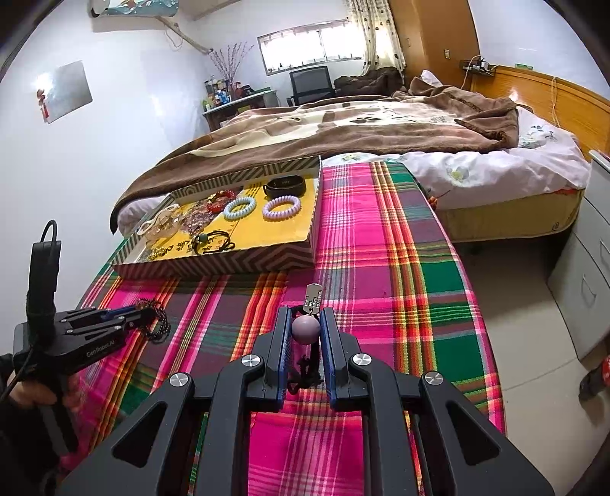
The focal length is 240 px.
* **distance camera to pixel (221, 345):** 185mm
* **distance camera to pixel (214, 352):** 180mm
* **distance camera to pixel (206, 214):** 371mm
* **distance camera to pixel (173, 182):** 665mm
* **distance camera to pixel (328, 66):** 1952mm
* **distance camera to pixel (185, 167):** 770mm
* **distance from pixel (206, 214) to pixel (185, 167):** 559mm
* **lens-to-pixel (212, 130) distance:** 2219mm
